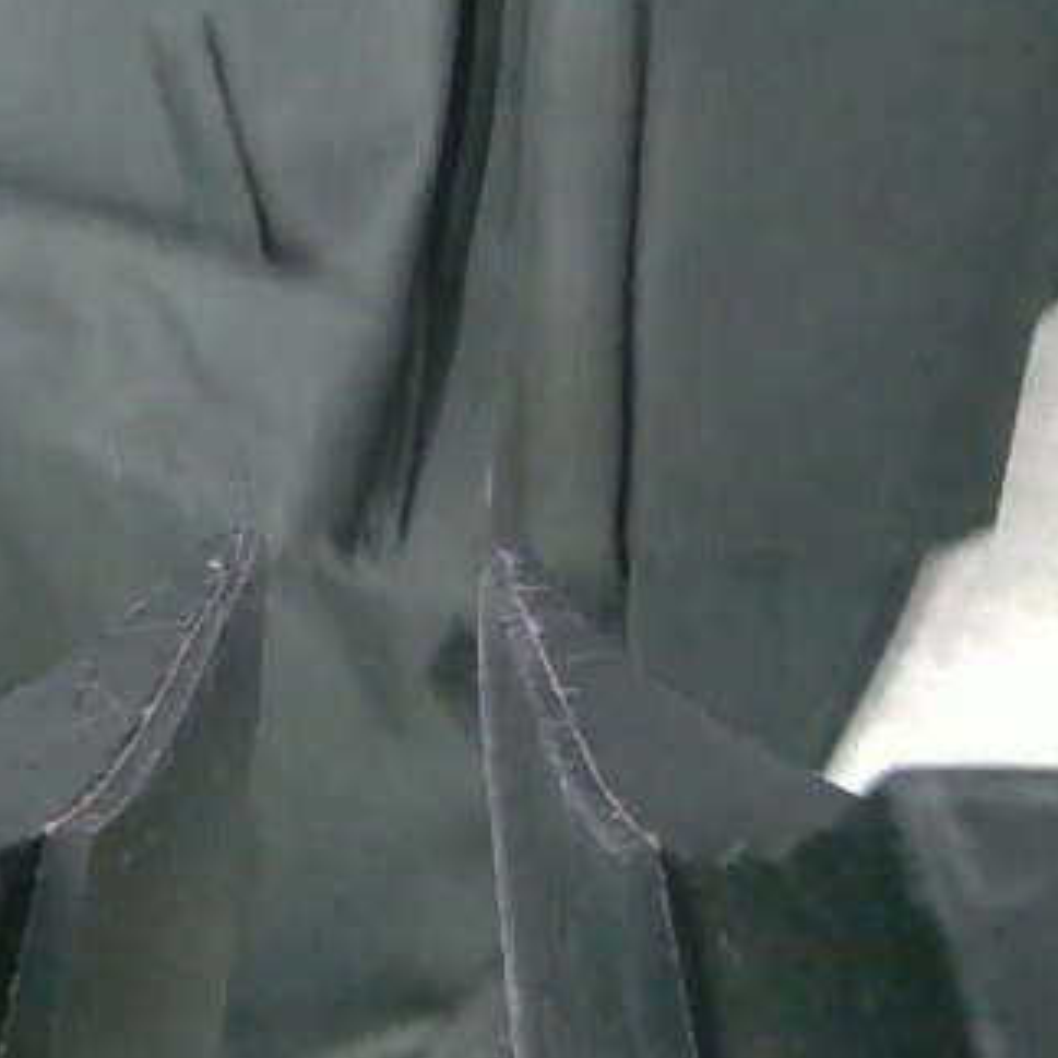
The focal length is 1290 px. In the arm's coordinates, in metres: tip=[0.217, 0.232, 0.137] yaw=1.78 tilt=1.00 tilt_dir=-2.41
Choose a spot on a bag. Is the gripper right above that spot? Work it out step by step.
Bag: pixel (332, 76)
Spot straight below the gripper: (565, 514)
Gap right in the image ≈ -0.032 m
Gap up in the image ≈ 0.064 m
Image right, in the arm's axes = (cos(yaw), sin(yaw)) = (cos(1.78), sin(1.78)) = (-0.208, 0.978)
Image up, in the arm's axes = (-sin(yaw), cos(yaw)) = (-0.978, -0.208)
Move = gap right · image right + gap up · image up = -0.032 · (-0.208, 0.978) + 0.064 · (-0.978, -0.208) = (-0.056, -0.045) m
New position = tip + move = (0.217, 0.232) + (-0.056, -0.045) = (0.161, 0.187) m
Length of the move = √((-0.056)² + (-0.045)²) = 0.072 m
Lined up (within 0.02 m)? 0.072 ≥ 0.02, so no
